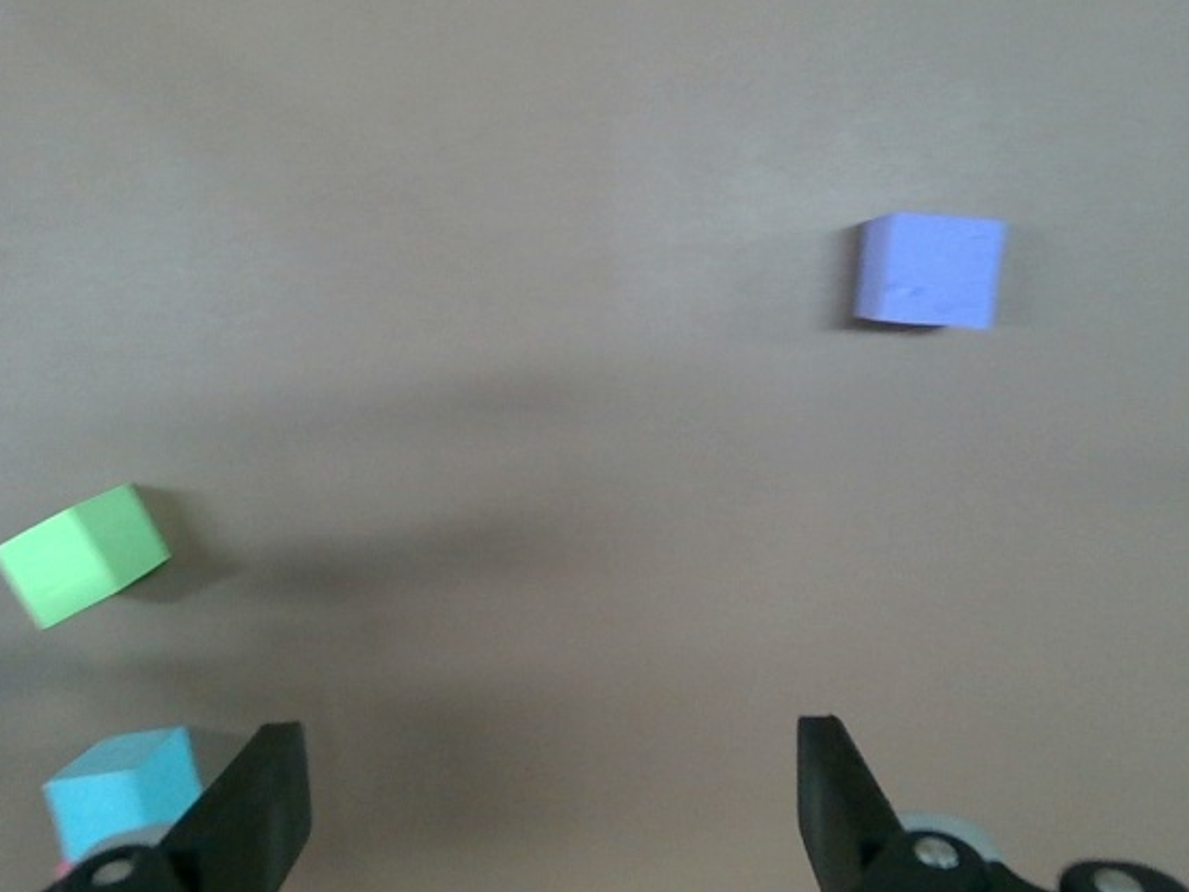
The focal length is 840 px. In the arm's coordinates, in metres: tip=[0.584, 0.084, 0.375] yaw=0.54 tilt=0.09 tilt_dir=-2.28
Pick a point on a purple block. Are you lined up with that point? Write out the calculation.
Purple block: pixel (929, 266)
Spot straight below the gripper: (639, 432)
Error right in the picture ≈ 0.162 m
Error up in the picture ≈ 0.100 m
Picture right, in the arm's axes = (cos(yaw), sin(yaw)) = (cos(0.54), sin(0.54)) = (0.858, 0.514)
Picture up, in the arm's axes = (-sin(yaw), cos(yaw)) = (-0.514, 0.858)
Move = error right × picture right + error up × picture up = 0.162 × (0.858, 0.514) + 0.100 × (-0.514, 0.858) = (0.088, 0.169) m
Target = tip + move = (0.584, 0.084) + (0.088, 0.169) = (0.672, 0.253) m
Length of the move = √(0.088² + 0.169²) = 0.191 m
Lined up (within 0.02 m)? 0.191 ≥ 0.02, so no
